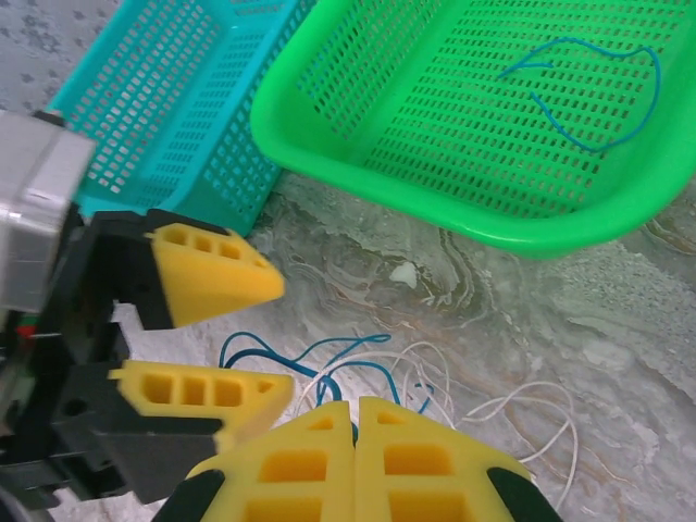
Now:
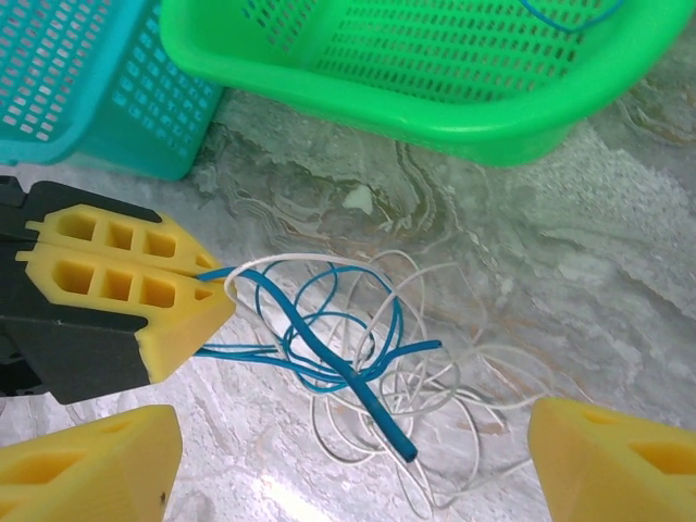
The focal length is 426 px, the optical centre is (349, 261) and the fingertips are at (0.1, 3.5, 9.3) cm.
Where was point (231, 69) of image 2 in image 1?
[303, 160]
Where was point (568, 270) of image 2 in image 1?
[591, 354]
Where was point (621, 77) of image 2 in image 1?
[644, 211]
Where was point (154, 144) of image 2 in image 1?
[227, 210]
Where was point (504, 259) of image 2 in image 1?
[534, 340]
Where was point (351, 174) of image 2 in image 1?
[398, 251]
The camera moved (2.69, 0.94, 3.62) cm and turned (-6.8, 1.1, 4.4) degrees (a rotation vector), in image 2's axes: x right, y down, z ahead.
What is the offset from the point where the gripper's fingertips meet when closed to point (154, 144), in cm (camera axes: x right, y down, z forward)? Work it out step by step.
In image 1: (227, 210)
Lens distortion: small
With the camera's turn undone = (227, 210) rotated by (6.8, -1.1, -4.4) degrees = (210, 168)
Disparity in x = 210 - 154 = 56 px
Pixels from centre = 210 - 349 = -139 px
Depth = (focal length * move right - pixels from centre * move ahead) / disparity = (426 * 2.69 - (-139) * 3.62) / 56 = (1145.94 - (-503.18)) / 56 = 1649.12 / 56 = 29.4 cm
Right of the camera = (x - centre x) * depth / focal length = (154 - 349) * 29.4 / 426 = -13.5 cm
Down from the camera = (y - centre y) * depth / focal length = (144 - 261) * 29.4 / 426 = -8.1 cm
Offset = (right, down, depth) - fingertips = (-13.5, -8.1, 29.4) - (0.1, 3.5, 9.3) = (-13.6, -11.6, 20.1) cm
Between the fingers? no
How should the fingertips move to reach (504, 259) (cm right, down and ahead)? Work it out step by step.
In image 1: (534, 340)
Lens distortion: small
With the camera's turn undone = (534, 340) rotated by (6.8, -1.1, -4.4) degrees = (526, 274)
Disparity in x = 526 - 504 = 22 px
Pixels from centre = 526 - 349 = 177 px
Depth = (focal length * move right - pixels from centre * move ahead) / disparity = (426 * 2.69 - 177 * 3.62) / 22 = (1145.94 - 640.74) / 22 = 505.2 / 22 = 23.0 cm
Right of the camera = (x - centre x) * depth / focal length = (504 - 349) * 23.0 / 426 = 8.4 cm
Down from the camera = (y - centre y) * depth / focal length = (259 - 261) * 23.0 / 426 = -0.1 cm
Offset = (right, down, depth) - fingertips = (8.4, -0.1, 23.0) - (0.1, 3.5, 9.3) = (8.3, -3.6, 13.7) cm
Between the fingers? no
